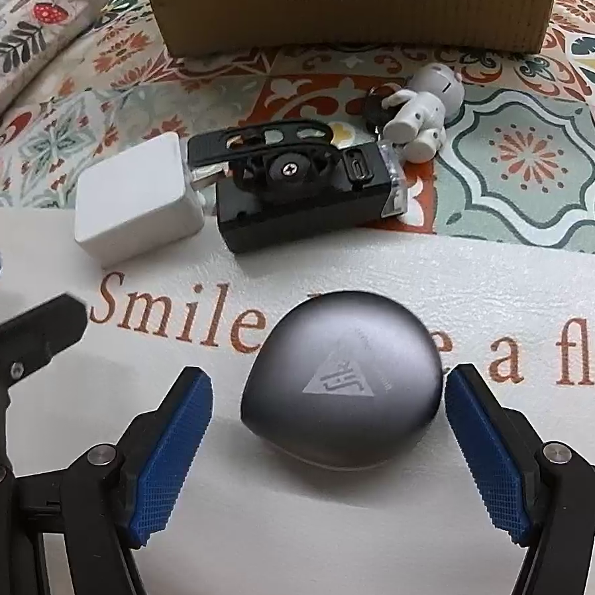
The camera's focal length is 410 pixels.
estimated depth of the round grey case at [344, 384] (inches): 4.1
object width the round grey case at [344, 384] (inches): 2.0
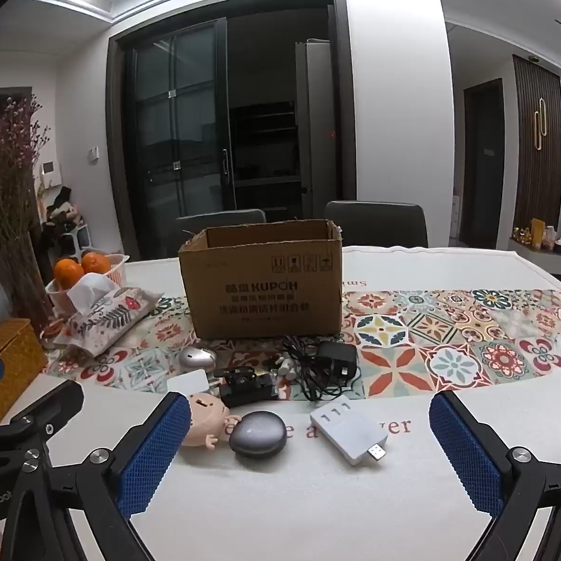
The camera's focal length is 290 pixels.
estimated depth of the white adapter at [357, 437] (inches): 10.3
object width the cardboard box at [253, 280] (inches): 8.8
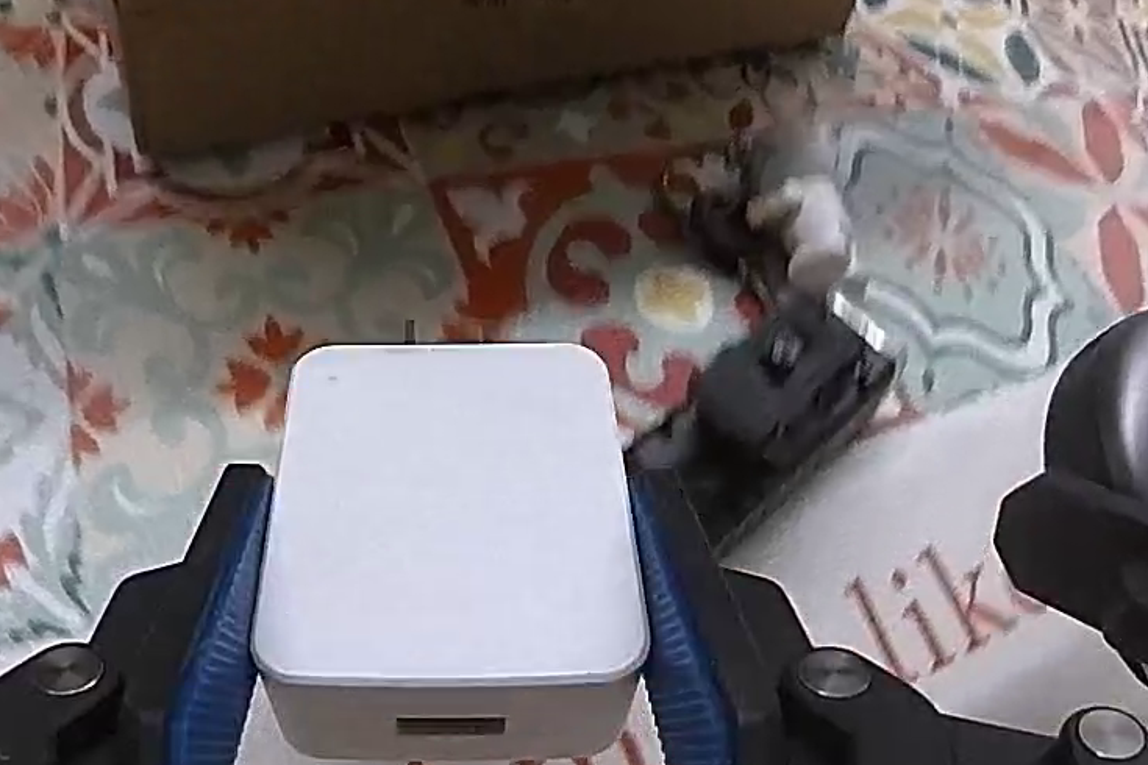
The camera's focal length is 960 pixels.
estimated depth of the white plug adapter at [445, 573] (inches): 4.0
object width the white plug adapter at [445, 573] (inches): 1.7
